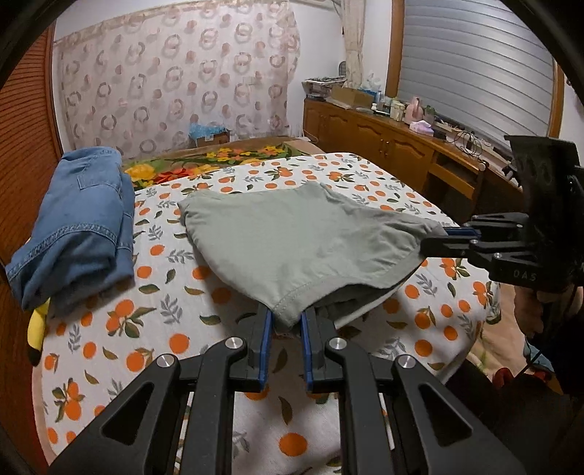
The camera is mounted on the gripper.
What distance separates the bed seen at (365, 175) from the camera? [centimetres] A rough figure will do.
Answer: 45 cm
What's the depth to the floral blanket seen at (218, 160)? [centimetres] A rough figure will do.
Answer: 115 cm
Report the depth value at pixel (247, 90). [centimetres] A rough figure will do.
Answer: 170 cm
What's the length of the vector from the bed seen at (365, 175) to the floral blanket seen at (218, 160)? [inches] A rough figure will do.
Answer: 37 in
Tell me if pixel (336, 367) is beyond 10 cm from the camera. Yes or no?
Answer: no
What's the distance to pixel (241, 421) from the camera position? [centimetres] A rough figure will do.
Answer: 13 cm
